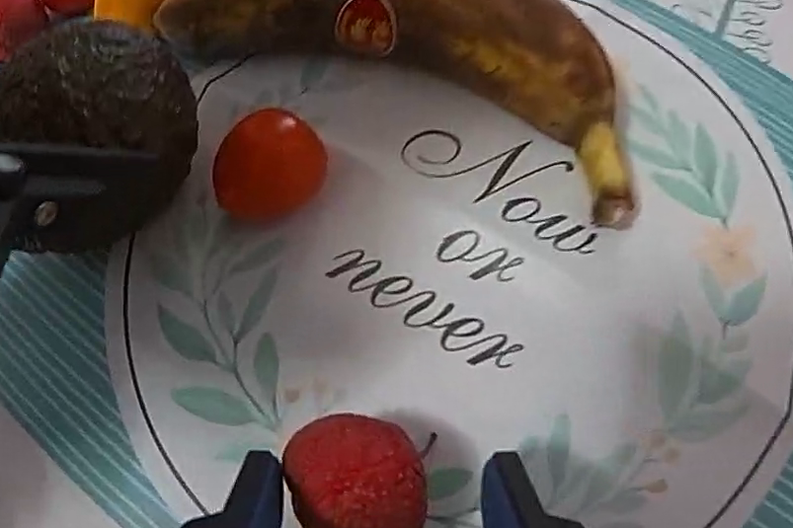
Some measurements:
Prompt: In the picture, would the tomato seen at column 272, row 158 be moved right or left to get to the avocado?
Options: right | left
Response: left

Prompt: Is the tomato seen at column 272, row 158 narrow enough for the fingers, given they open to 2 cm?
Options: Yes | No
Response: No

